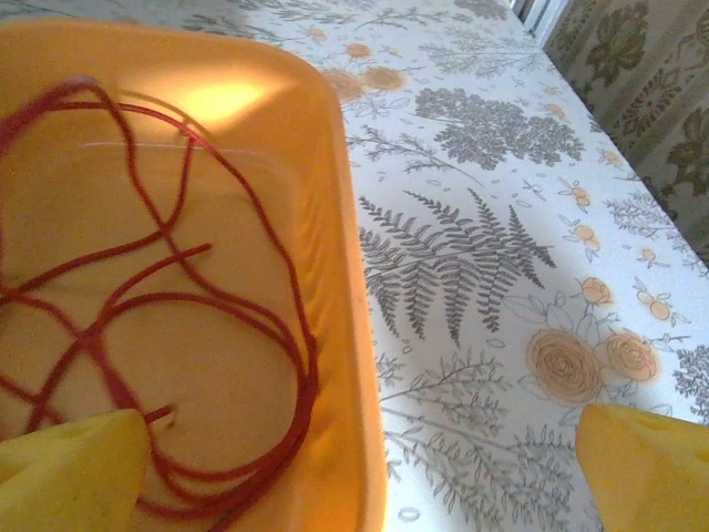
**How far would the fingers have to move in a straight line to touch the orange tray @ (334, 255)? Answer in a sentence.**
The distance separating the orange tray @ (334, 255) from the fingertips is 3.0 inches.

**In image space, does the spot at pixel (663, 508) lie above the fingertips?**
No.

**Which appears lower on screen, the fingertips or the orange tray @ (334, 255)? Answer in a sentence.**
The fingertips are lower in the 2D image.

